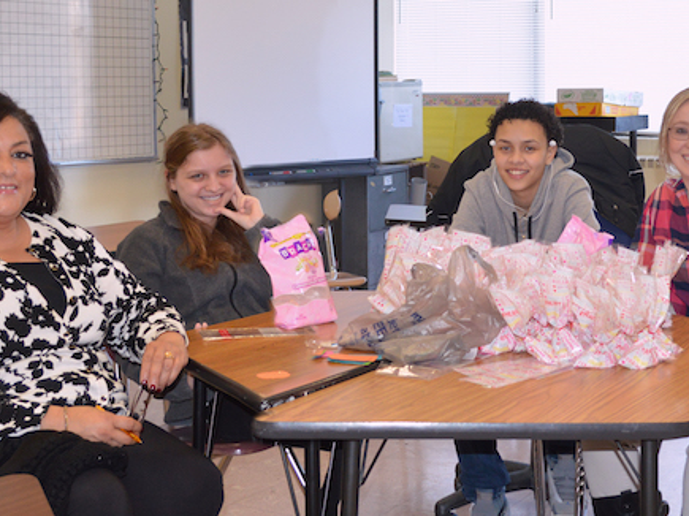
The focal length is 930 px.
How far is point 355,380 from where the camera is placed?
5.55ft

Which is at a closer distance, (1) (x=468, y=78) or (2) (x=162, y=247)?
(2) (x=162, y=247)

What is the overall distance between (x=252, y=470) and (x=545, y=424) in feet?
6.34

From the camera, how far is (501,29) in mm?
6175

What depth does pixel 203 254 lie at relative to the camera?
2.40m

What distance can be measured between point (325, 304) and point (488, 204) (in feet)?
2.45

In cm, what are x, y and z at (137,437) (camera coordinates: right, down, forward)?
(-41, 36, 189)

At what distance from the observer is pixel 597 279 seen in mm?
1831

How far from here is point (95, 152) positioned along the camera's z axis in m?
4.31

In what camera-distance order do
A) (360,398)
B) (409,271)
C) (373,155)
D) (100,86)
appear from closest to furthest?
(360,398) < (409,271) < (100,86) < (373,155)

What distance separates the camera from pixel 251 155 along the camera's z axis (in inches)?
181

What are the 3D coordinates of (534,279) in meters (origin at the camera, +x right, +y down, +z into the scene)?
(0.37, 0.04, 1.79)

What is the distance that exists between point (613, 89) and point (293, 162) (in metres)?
2.23

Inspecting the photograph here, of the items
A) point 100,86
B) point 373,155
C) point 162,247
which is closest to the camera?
point 162,247

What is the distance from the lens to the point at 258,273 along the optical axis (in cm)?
250

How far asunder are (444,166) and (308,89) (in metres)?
1.11

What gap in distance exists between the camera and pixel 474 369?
1727mm

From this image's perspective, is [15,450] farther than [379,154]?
No

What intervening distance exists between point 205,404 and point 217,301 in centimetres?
36

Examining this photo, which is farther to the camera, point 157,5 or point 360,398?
point 157,5

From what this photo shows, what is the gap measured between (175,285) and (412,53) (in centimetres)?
445

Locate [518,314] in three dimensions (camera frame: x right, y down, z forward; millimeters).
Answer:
(334, 108, 1758)

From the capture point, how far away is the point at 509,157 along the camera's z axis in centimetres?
259
